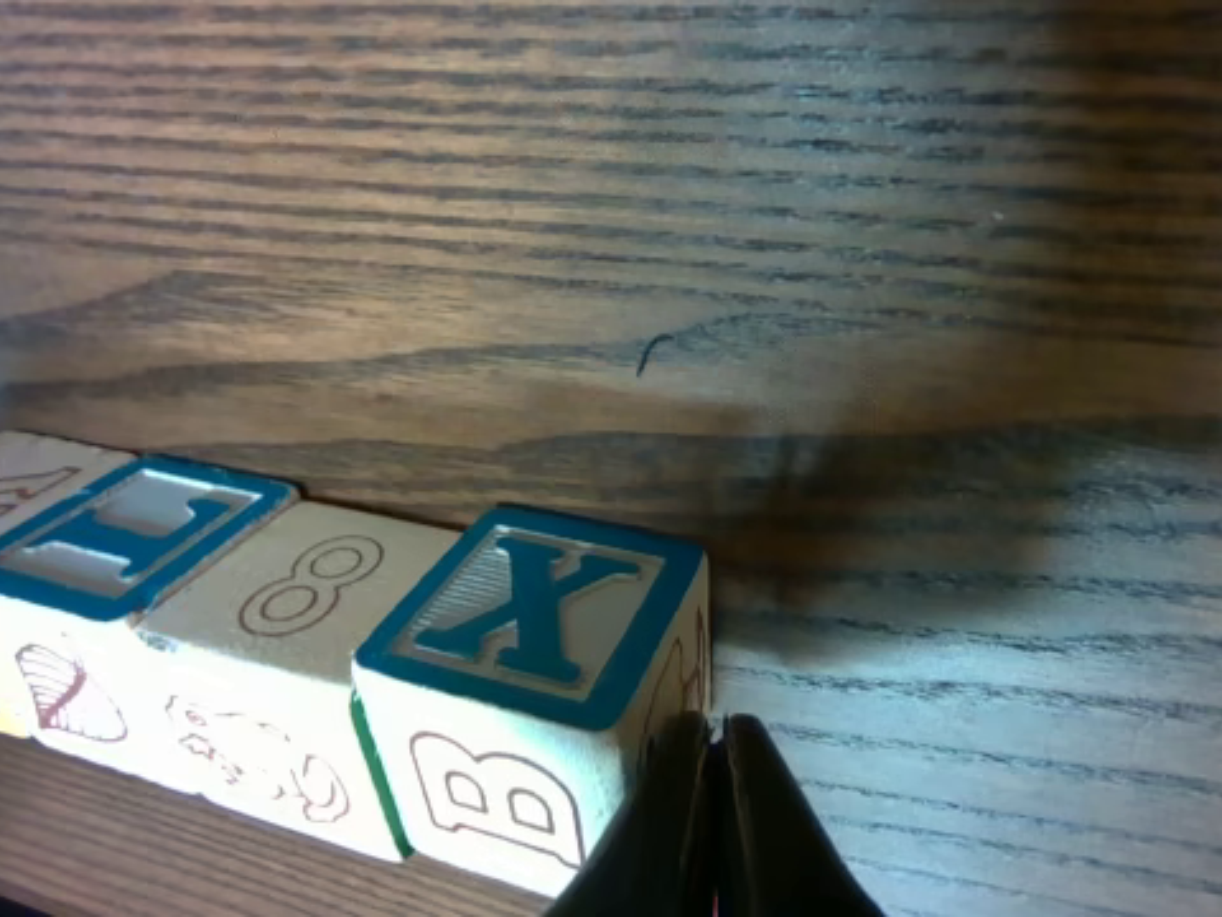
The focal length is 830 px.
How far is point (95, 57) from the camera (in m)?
0.094
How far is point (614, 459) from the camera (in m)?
0.098
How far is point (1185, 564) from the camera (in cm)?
8.2
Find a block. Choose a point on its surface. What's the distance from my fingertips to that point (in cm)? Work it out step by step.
Where the fingertips would meet: pixel (709, 758), depth ≈ 9.5 cm
Block: pixel (533, 658), depth ≈ 8.5 cm
Forward = object depth - fingertip depth = 8.5 - 9.5 = -1.0 cm
Right of the fingertips ≈ -1.8 cm
Down from the fingertips ≈ -1.4 cm
Distance = sqrt(forward^2 + right^2 + down^2) = sqrt((-1.0)^2 + (-1.8)^2 + (-1.4)^2) = 2.5 cm
